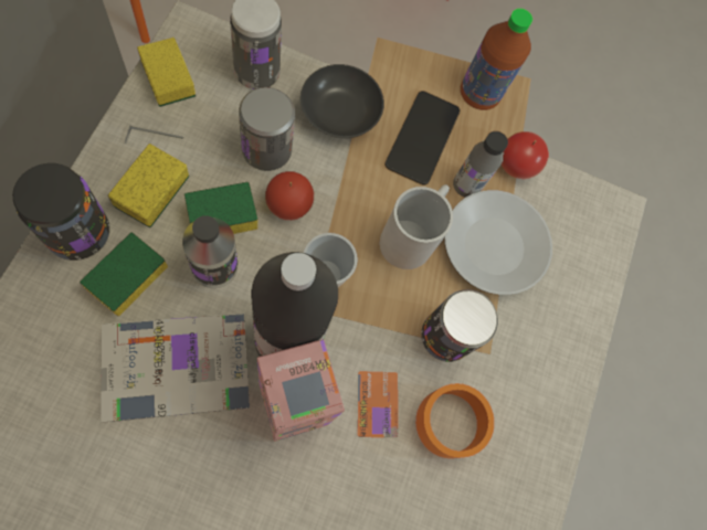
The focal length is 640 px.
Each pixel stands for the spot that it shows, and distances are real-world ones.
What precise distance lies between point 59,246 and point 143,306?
0.128 meters

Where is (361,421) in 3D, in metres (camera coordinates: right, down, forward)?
(0.011, 0.205, 0.839)

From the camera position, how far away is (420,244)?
2.675ft

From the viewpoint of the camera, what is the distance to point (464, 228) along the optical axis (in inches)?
36.88

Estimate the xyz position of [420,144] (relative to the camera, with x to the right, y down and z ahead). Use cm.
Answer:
(10.1, -18.3, 97.0)

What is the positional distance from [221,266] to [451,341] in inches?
11.72

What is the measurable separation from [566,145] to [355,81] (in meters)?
1.268

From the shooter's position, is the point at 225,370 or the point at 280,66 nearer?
the point at 225,370

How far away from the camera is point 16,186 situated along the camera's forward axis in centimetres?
74.6

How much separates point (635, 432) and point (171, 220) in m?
1.464

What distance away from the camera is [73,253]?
0.827 metres

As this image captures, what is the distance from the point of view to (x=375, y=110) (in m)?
0.968

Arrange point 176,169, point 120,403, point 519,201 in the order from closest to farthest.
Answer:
point 120,403 < point 176,169 < point 519,201

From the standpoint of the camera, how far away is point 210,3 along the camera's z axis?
6.704 feet

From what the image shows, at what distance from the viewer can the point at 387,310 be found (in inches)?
35.03

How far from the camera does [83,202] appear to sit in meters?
0.760
